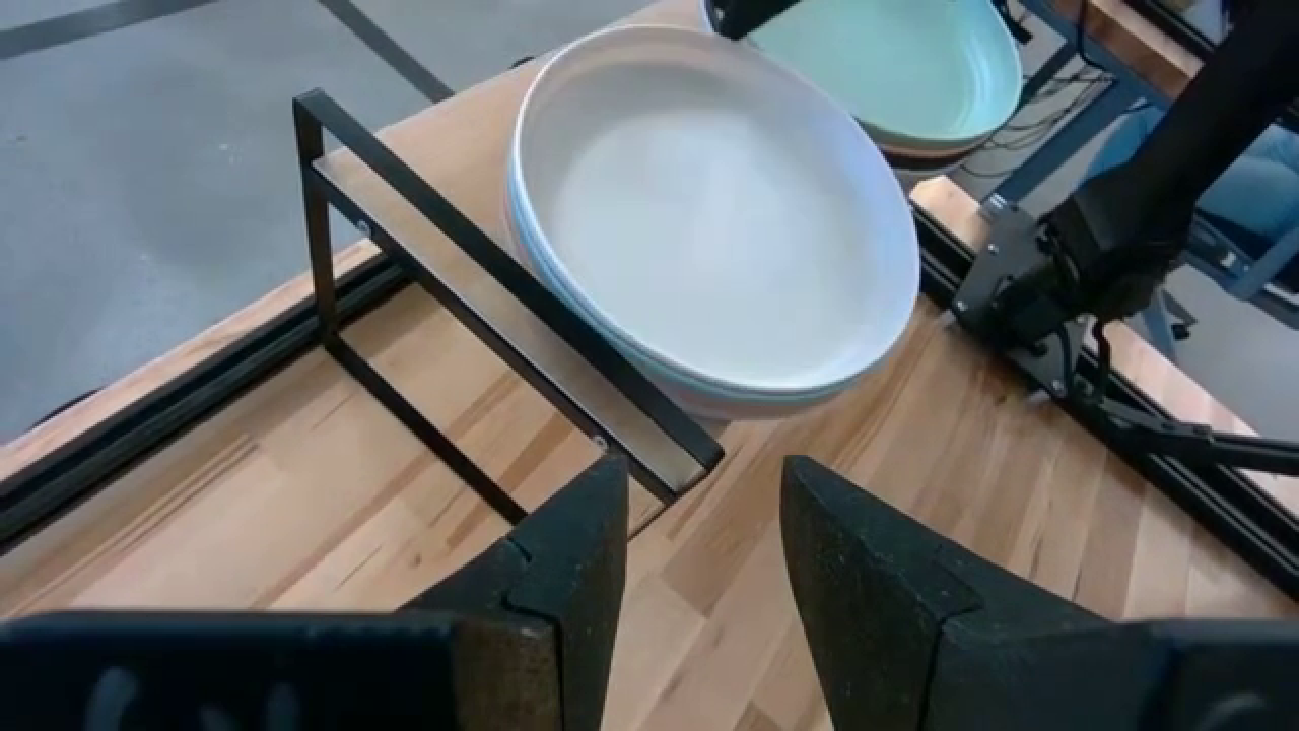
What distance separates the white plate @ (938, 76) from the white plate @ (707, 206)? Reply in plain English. The Euclidean distance from the white plate @ (938, 76) to the white plate @ (707, 206) measures 0.197m.
